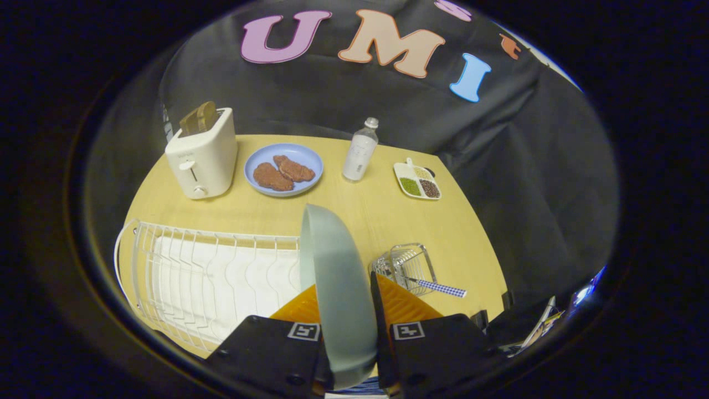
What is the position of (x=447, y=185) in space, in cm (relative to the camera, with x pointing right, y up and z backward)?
(32.8, 8.9, -61.4)

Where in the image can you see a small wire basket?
[401, 263]

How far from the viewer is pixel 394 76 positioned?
18.74 inches

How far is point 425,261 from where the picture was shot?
1.279ft

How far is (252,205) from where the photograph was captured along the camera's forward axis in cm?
34.8

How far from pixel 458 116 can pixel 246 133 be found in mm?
914

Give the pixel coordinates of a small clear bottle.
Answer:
(360, 151)

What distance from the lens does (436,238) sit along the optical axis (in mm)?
444

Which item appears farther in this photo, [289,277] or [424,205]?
[424,205]

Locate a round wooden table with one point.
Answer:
(382, 221)

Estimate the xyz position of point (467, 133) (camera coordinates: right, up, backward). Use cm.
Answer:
(51.3, 39.8, -68.3)

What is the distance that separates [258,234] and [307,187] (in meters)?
0.158

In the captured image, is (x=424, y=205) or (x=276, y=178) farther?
(x=424, y=205)

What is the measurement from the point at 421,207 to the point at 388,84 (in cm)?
51.6

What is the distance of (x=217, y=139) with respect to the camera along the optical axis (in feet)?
0.798

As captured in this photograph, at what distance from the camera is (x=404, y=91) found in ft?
1.745

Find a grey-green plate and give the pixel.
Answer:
(338, 288)

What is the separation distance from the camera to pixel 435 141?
0.724 meters

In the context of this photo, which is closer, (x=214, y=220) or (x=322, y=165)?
(x=214, y=220)

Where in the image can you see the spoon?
(437, 287)

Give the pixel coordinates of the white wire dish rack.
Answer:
[205, 277]

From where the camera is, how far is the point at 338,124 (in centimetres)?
64.9

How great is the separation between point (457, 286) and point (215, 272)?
53.2cm
